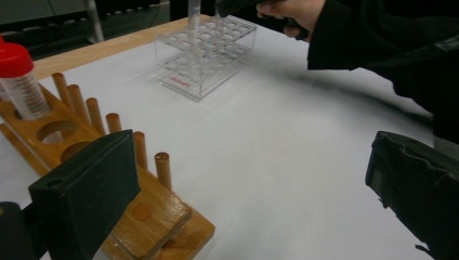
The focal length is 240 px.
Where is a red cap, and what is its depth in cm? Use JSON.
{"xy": [16, 64], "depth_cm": 13.0}
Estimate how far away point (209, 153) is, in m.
0.271
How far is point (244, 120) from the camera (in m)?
0.321
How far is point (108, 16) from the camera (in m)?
2.124
